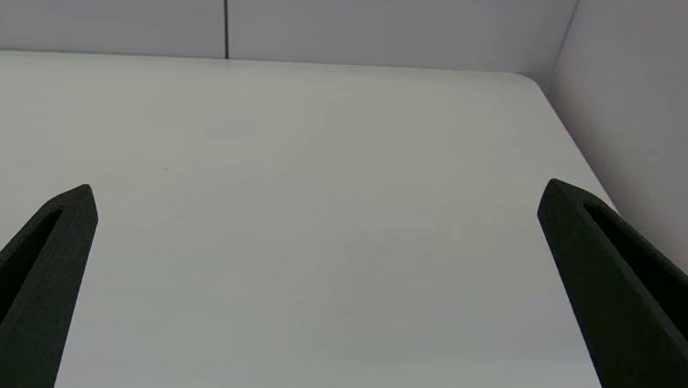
What depth would a depth sensor at the camera report for the point at 588,71? Roughly is fine. Don't use digits.
Answer: Sixty-six centimetres
Quick one: the point at 230,139 nearer the lens than the point at 236,251? Reply YES or NO.
Answer: NO
What's the range from the camera to the point at 548,119? Roughly is fine. Don't use digits.
Answer: Sixty-five centimetres
How far away from the viewer does the point at 674,77 sit? Roughly is fine. Don't use digits.
Answer: Fifty-two centimetres
In three-dimensional space, how far apart are the point at 588,71 and the point at 285,363? Roughly is fine. Don't use digits.
Answer: Forty-nine centimetres
depth of the point at 285,363
Roughly is fine. Don't use digits.
Answer: Thirty-five centimetres
